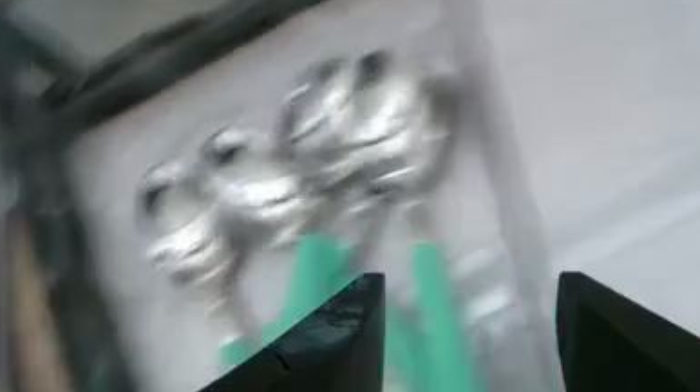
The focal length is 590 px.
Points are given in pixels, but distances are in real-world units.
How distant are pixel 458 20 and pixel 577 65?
2.32 inches

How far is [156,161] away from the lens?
0.29m

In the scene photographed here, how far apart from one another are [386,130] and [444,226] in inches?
2.03

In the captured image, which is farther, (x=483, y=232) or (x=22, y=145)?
(x=22, y=145)

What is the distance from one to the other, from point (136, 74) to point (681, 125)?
249 millimetres

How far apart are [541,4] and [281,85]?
127 mm

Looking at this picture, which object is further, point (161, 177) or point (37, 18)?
point (37, 18)

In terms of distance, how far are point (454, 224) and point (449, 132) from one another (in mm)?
42

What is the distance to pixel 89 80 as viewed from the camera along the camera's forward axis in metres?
0.30

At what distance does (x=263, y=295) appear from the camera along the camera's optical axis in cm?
25.9

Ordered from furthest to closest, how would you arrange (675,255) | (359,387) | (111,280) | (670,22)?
1. (111,280)
2. (670,22)
3. (675,255)
4. (359,387)

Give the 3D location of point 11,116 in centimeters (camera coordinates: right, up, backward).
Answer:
(-16.5, 3.9, -30.5)

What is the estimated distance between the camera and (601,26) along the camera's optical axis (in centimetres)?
24.8

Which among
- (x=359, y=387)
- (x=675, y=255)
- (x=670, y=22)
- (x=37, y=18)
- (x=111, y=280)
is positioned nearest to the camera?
(x=359, y=387)

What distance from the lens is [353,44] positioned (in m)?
0.28

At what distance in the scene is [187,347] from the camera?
0.876 ft

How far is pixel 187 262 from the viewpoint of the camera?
26.8 centimetres

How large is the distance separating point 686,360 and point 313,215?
204mm

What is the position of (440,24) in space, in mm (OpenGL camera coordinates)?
(43, 80, -271)

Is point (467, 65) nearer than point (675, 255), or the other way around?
point (675, 255)

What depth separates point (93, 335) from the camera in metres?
0.27

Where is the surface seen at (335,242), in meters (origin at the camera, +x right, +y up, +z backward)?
(-0.005, -0.020, -0.253)

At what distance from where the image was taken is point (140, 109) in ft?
0.99
